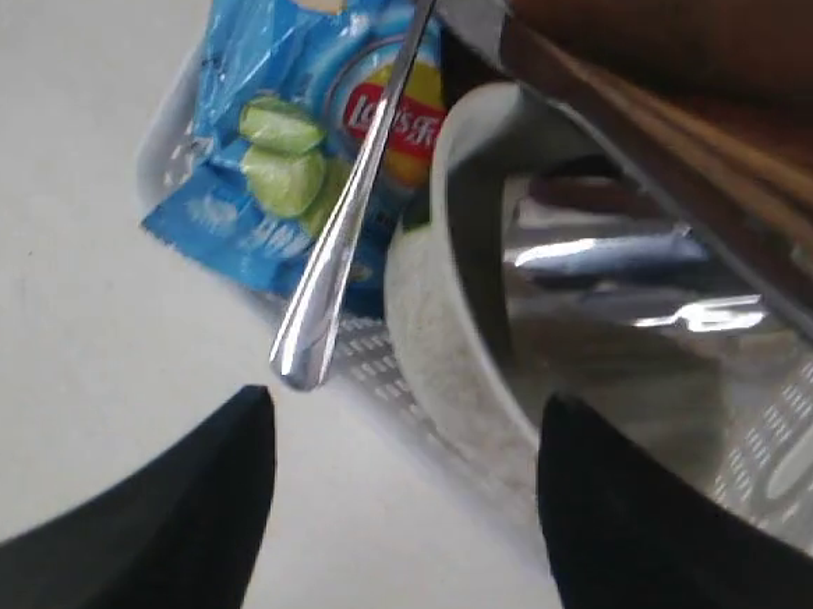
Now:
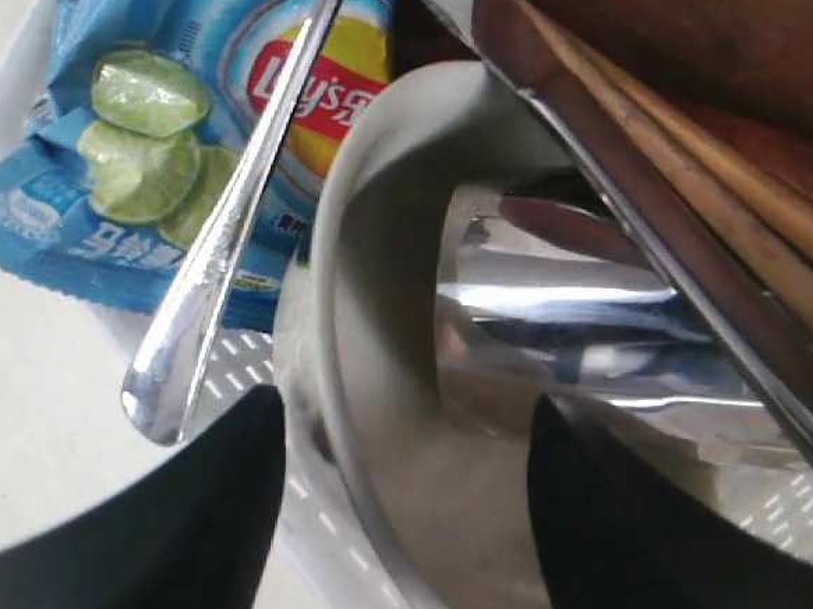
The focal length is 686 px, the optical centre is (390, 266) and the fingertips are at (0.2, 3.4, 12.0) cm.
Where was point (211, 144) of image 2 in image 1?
[331, 157]
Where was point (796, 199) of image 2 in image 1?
[752, 147]
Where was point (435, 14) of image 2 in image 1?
[476, 53]
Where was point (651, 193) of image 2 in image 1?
[657, 159]
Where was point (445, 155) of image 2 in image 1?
[495, 151]
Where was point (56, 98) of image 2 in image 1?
[218, 135]
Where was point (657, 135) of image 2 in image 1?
[652, 117]
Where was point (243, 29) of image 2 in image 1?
[341, 77]
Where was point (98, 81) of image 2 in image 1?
[245, 121]
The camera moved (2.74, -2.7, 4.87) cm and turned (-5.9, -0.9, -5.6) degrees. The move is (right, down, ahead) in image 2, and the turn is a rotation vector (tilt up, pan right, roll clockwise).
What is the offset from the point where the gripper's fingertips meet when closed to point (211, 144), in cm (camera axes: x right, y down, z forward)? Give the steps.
Same point in image 1: (331, 157)
Lens distortion: small
Corrected for the turn = (331, 157) rotated by (5.9, 0.9, 5.6) degrees = (355, 79)
Shift in x = 355 - 211 = 144 px
Pixels from centre = 355 - 390 = -35 px
Depth = (focal length * move right - pixels from centre * move ahead) / shift = (686 * 2.74 - (-35) * 4.87) / 144 = (1879.64 - (-170.45)) / 144 = 2050.09 / 144 = 14.2 cm
Right of the camera = (x - centre x) * depth / focal length = (211 - 390) * 14.2 / 686 = -3.7 cm
Down from the camera = (y - centre y) * depth / focal length = (144 - 266) * 14.2 / 686 = -2.5 cm
Offset = (right, down, depth) - fingertips = (-3.7, -2.5, 14.2) - (0.2, 3.4, 12.0) = (-3.9, -5.9, 2.2) cm
If I closed now, would that point be between the fingertips? no
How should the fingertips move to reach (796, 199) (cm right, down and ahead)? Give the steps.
Same point in image 1: (752, 147)
Lens distortion: small
Corrected for the turn = (752, 147) rotated by (5.9, 0.9, 5.6) degrees = (787, 109)
Shift in y = 109 - 199 = -90 px
Pixels from centre = 109 - 266 = -157 px
Depth = (focal length * move down - pixels from centre * move ahead) / shift = (686 * (-2.7) - (-157) * 4.87) / (-90) = (-1852.2 - (-764.59)) / (-90) = -1087.61 / (-90) = 12.1 cm
Right of the camera = (x - centre x) * depth / focal length = (796 - 390) * 12.1 / 686 = 7.2 cm
Down from the camera = (y - centre y) * depth / focal length = (199 - 266) * 12.1 / 686 = -1.2 cm
Offset = (right, down, depth) - fingertips = (7.2, -1.2, 12.1) - (0.2, 3.4, 12.0) = (7.0, -4.6, 0.1) cm
If I closed now, would that point be between the fingertips? no
